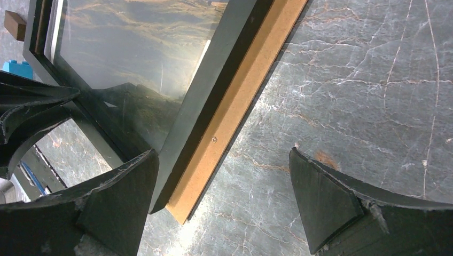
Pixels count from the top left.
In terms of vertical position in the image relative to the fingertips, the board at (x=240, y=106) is further up.
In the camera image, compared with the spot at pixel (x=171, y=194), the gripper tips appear higher.
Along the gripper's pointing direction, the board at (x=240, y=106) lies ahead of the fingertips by 5.2 cm.
